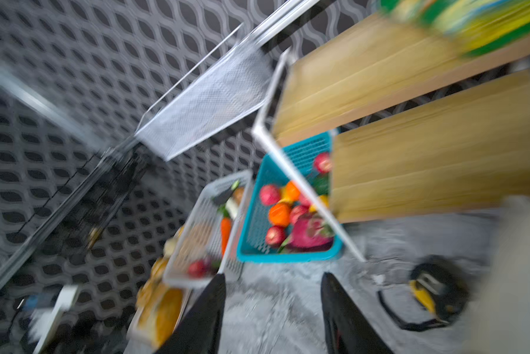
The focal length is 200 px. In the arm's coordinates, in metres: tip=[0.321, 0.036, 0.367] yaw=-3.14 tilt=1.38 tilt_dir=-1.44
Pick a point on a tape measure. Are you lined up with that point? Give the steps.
Tape measure: pixel (436, 283)
Spot straight below the gripper: below the picture
Offset right in the picture ≈ 0.100 m
Offset up in the picture ≈ 0.086 m
Picture right, in the arm's axes = (cos(yaw), sin(yaw)) = (cos(-3.14), sin(-3.14)) = (-1.000, -0.002)
Picture up, in the arm's axes = (-sin(yaw), cos(yaw)) = (0.002, -1.000)
Move = offset right * picture right + offset up * picture up = 0.100 * (-1.000, -0.002) + 0.086 * (0.002, -1.000) = (-0.100, -0.086) m
Target = tip + move = (0.321, 0.036) + (-0.100, -0.086) = (0.221, -0.050) m
Distance to move = sqrt((-0.100)^2 + (-0.086)^2) = 0.132 m
Lined up (within 0.02 m)? 0.132 >= 0.02, so no
